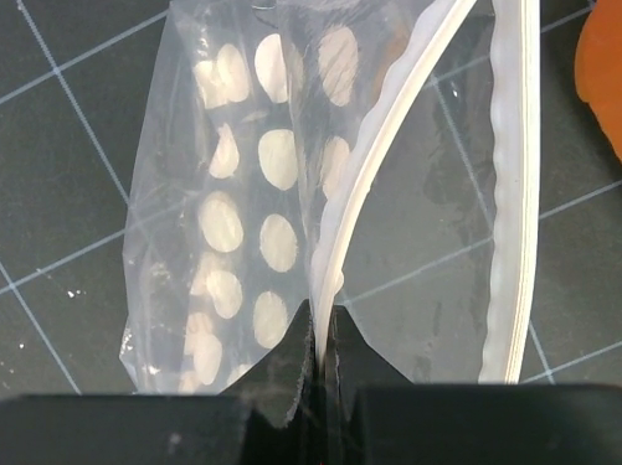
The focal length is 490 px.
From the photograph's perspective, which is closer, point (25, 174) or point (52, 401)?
point (52, 401)

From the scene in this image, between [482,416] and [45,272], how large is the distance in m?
0.368

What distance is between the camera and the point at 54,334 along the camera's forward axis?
351mm

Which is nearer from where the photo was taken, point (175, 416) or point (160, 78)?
point (175, 416)

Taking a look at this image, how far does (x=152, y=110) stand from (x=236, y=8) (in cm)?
8.3

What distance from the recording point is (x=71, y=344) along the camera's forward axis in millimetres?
352

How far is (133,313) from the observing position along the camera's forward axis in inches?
13.53

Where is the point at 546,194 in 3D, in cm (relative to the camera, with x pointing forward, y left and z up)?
(31.1, -15.4, 2.5)

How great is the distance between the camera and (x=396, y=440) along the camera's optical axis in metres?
0.031

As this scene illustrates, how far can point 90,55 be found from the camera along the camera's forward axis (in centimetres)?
31.5

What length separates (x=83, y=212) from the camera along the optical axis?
1.095 feet

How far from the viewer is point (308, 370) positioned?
0.302 feet

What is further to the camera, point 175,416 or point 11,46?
point 11,46

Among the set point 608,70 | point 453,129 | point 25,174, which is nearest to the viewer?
point 608,70

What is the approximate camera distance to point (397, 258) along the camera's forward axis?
1.066 ft

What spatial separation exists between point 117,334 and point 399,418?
35.2 cm

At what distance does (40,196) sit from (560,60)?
1.138 feet

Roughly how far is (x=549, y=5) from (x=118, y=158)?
0.938ft

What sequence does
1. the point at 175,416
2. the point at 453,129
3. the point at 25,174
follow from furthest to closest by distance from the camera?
the point at 25,174 → the point at 453,129 → the point at 175,416

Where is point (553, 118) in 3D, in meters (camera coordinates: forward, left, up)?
(0.302, -0.153, 0.072)

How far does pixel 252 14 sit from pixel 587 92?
0.205 meters

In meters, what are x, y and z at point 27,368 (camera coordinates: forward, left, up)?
(0.357, 0.205, -0.099)

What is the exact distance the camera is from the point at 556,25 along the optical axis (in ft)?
0.961
